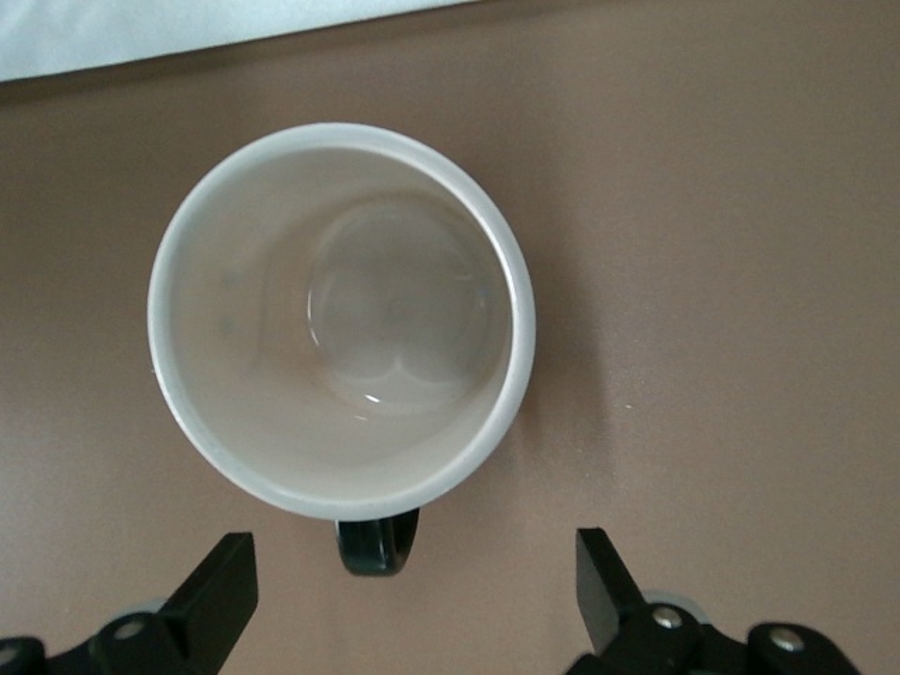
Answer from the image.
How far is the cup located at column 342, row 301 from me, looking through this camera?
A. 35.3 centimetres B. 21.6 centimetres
B.
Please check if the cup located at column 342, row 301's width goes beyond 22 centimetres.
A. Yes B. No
B.
